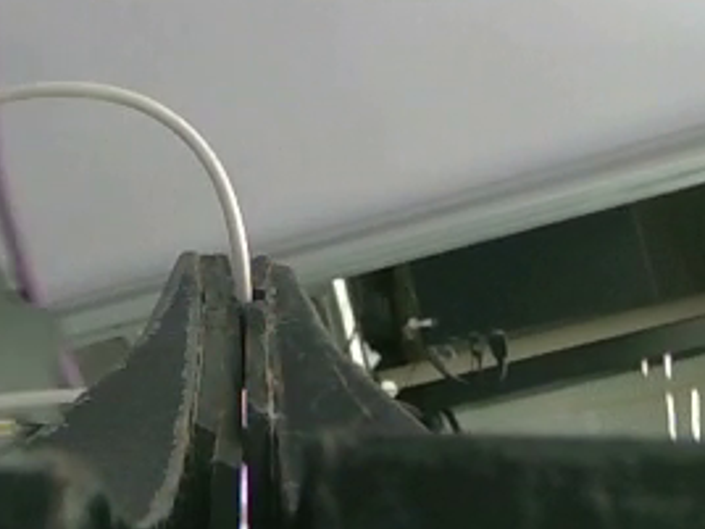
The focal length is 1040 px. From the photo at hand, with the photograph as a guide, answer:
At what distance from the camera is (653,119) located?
76.3cm

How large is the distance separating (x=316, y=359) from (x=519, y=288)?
2.729ft

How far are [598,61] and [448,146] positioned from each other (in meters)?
0.118

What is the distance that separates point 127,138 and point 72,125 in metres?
0.039

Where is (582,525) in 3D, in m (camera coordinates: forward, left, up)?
(0.035, -0.007, -0.008)

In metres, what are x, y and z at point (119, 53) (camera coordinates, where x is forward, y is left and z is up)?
(0.637, 0.148, 0.133)

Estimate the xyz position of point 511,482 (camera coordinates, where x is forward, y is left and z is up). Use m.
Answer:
(0.035, -0.005, -0.007)

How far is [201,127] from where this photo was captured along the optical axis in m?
0.696

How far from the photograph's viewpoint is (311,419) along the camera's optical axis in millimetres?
84

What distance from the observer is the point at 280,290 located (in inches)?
4.65

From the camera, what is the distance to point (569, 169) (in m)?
0.778

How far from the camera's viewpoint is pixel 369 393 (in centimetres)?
9.2

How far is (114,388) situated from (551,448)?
61mm

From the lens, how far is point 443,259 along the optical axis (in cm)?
90.5

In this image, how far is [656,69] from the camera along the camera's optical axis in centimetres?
72.3

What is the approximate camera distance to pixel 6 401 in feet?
0.832
